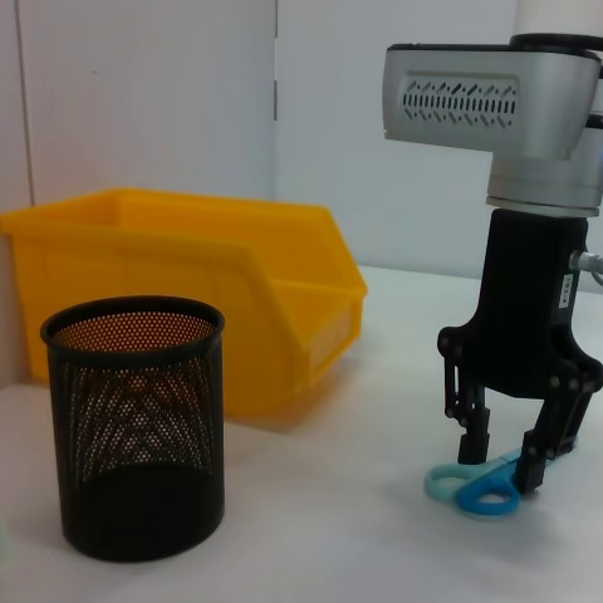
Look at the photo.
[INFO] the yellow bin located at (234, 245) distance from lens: 44.8 centimetres
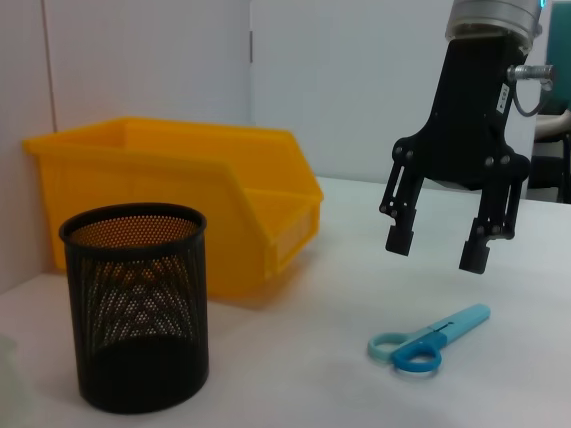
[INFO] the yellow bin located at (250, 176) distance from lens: 58.9 centimetres
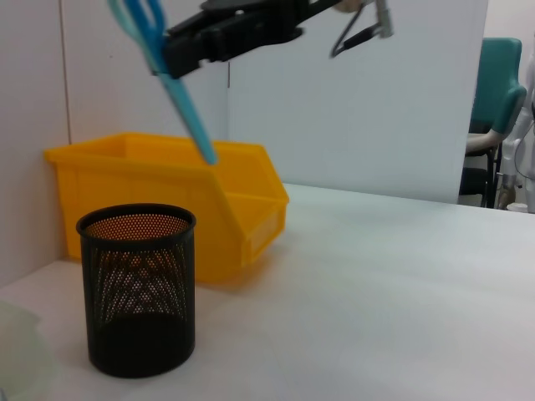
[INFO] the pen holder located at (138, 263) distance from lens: 33.5 centimetres
